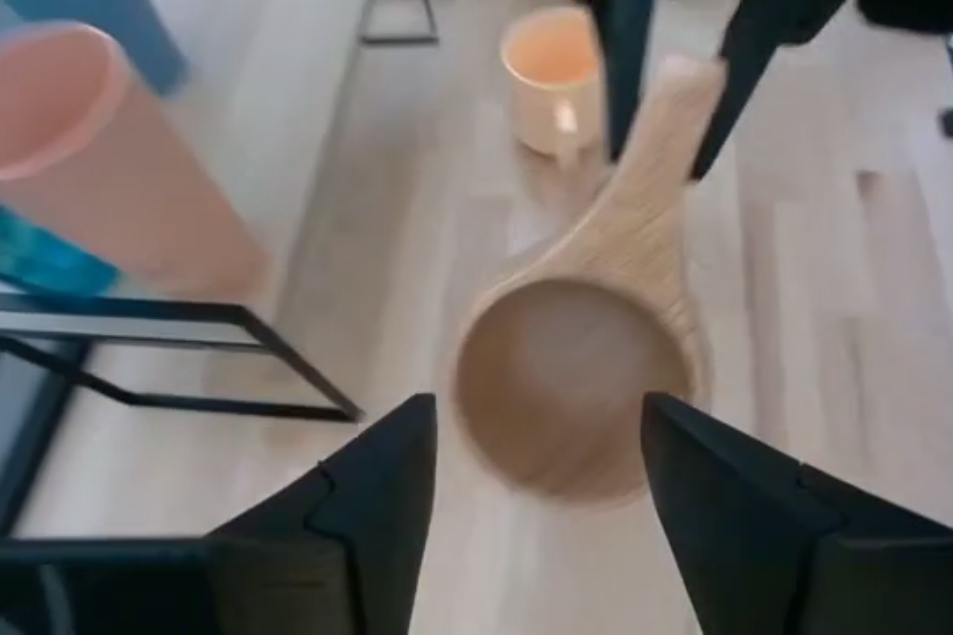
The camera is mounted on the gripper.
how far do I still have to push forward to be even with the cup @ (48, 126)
0.159 m

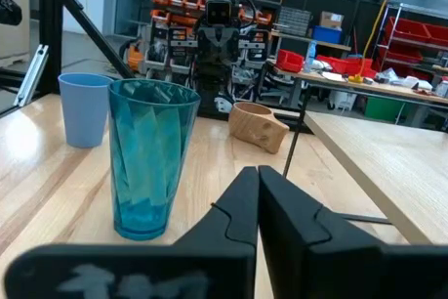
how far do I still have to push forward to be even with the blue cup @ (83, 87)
0.352 m

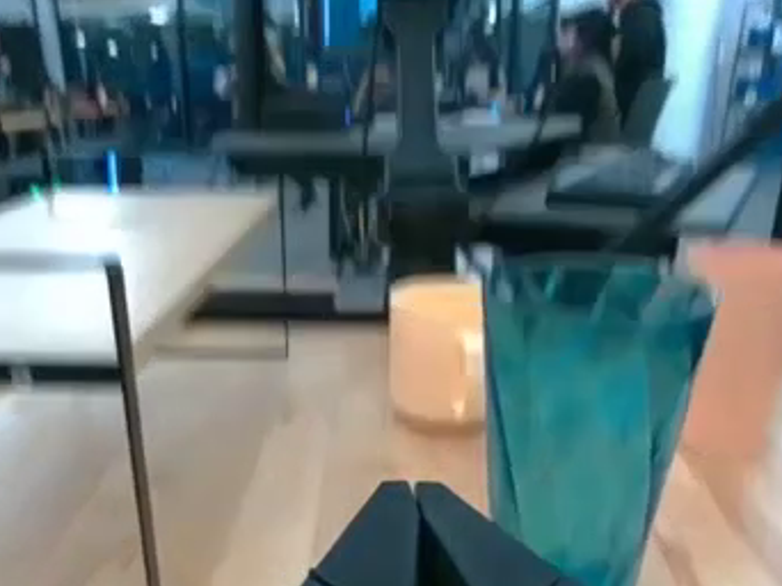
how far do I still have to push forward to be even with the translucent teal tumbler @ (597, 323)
0.152 m

